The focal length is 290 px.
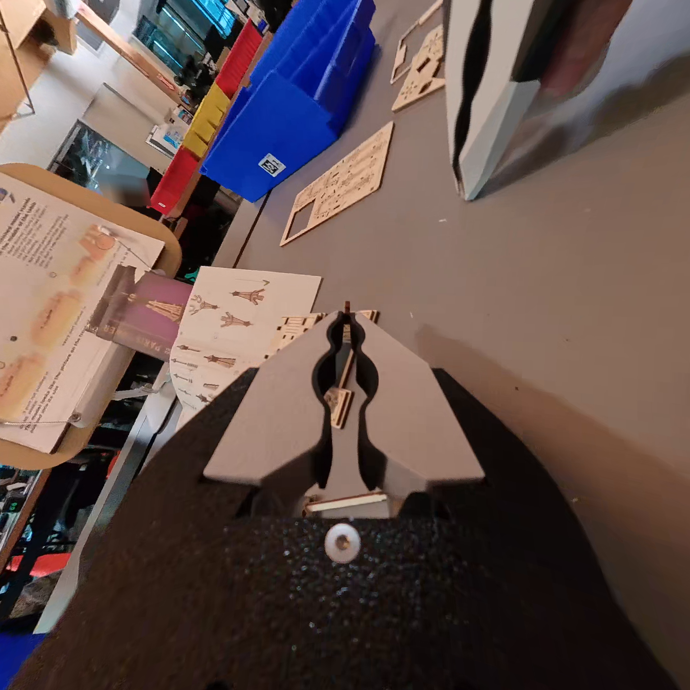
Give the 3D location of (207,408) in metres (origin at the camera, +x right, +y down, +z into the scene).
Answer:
(-0.039, 0.018, 0.081)

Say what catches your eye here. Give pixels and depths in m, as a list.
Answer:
- instruction leaflet [239,328]: 0.290 m

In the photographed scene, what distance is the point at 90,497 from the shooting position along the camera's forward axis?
1.972 m

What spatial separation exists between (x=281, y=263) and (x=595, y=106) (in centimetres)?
29.7

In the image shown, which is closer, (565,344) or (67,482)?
(565,344)

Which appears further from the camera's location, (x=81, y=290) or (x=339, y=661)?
(x=81, y=290)

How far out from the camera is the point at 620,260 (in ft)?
0.382

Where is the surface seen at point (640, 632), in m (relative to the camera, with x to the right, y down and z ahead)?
(0.082, 0.080, 0.080)

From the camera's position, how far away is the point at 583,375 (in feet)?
0.364

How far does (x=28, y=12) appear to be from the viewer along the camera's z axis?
4.115 meters

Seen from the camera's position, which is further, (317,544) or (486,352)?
(486,352)

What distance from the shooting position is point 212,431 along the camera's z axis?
75mm

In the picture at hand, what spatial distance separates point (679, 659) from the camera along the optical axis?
7.5cm

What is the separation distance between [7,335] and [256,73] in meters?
0.569

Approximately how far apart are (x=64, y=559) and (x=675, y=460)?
3.704m

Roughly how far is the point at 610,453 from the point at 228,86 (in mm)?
2263

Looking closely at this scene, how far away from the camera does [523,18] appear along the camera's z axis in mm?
109

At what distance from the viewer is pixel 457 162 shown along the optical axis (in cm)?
17.1
